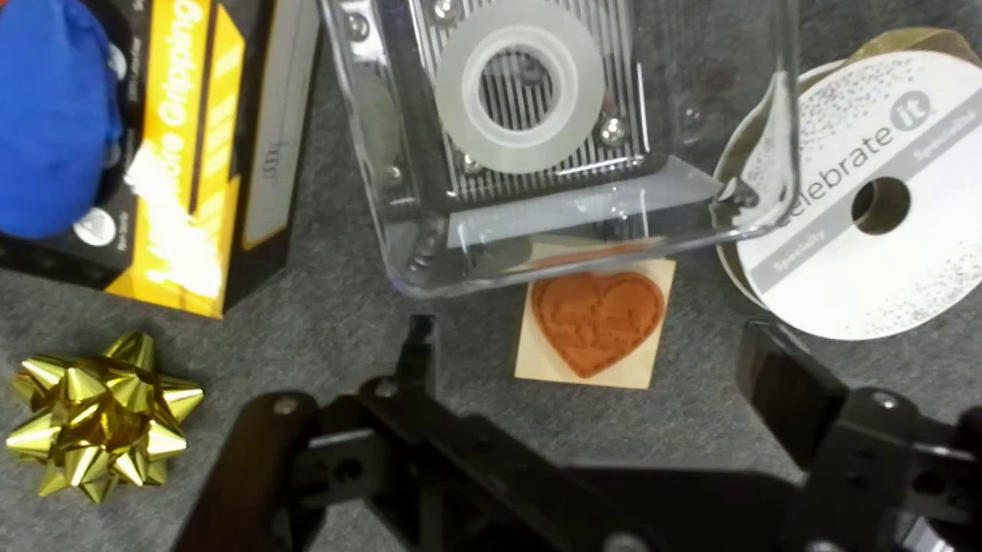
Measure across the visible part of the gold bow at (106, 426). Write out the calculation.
True span ~ 4.8 cm
Edges: (89, 358), (120, 480)
Apparent span = sqrt((120 - 89)**2 + (480 - 358)**2) = 126 px
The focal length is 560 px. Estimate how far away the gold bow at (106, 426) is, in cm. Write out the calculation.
Distance = focal length * true span / apparent span = 560 * 4.8 / 126 = 21.3 cm
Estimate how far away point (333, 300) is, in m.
0.22
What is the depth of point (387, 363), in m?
0.23
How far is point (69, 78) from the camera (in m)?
0.13
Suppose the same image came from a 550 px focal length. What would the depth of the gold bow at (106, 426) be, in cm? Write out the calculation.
Distance = focal length * true span / apparent span = 550 * 4.8 / 126 = 21.0 cm
